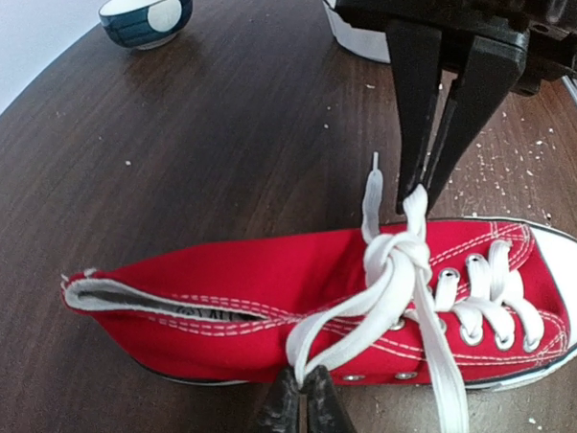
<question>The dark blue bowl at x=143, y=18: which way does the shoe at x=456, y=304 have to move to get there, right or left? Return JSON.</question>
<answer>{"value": "left"}</answer>
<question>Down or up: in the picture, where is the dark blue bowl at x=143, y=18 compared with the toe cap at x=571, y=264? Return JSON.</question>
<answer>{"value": "up"}</answer>
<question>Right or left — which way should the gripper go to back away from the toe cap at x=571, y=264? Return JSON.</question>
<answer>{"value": "left"}</answer>
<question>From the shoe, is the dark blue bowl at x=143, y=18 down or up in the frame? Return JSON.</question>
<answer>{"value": "up"}</answer>
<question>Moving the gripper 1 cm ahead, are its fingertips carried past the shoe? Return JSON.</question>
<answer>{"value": false}</answer>
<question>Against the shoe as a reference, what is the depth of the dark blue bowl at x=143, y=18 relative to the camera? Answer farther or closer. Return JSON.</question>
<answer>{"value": "farther"}</answer>
